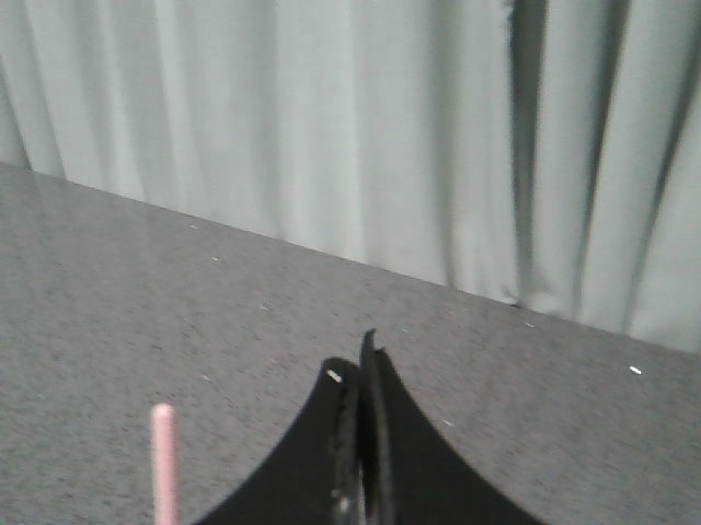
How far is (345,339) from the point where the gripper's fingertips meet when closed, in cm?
45.9

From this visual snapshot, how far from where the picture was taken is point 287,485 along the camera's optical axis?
69 millimetres

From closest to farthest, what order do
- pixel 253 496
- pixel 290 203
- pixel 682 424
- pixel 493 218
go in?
pixel 253 496, pixel 682 424, pixel 493 218, pixel 290 203

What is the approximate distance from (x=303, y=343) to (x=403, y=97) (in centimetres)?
28.0

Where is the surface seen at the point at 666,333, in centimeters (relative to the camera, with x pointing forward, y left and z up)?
(54.7, -32.1, -8.4)

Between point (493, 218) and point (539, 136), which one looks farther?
point (493, 218)

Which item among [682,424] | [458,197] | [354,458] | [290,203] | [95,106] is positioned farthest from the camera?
[95,106]

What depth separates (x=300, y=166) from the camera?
2.306ft

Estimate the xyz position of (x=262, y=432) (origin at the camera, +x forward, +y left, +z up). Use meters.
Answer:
(0.464, 0.073, -0.157)

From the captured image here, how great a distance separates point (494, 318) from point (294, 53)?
38.3 cm

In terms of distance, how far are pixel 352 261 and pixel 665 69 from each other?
40.1 centimetres

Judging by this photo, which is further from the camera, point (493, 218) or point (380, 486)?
point (493, 218)

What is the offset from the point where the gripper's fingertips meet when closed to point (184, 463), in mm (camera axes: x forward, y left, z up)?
(322, 134, -140)

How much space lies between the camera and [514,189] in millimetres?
548

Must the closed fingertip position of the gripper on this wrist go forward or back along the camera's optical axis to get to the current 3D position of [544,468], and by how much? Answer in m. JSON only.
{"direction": "forward", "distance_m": 0.311}

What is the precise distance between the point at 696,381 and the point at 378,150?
15.35 inches

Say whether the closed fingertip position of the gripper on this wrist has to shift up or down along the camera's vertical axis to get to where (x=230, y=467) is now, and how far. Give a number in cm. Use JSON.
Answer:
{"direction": "down", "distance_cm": 14.2}

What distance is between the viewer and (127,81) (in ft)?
2.546

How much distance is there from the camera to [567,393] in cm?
49.8

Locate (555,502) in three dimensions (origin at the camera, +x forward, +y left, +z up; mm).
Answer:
(402, -154, -187)

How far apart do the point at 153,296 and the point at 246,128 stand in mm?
242

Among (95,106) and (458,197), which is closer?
(458,197)

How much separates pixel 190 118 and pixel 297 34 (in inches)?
8.02

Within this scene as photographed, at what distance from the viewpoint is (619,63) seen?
0.465m

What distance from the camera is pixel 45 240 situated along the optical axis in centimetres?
77.5

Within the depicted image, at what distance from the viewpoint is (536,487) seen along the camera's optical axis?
413 millimetres

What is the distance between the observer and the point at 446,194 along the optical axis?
62.0 cm
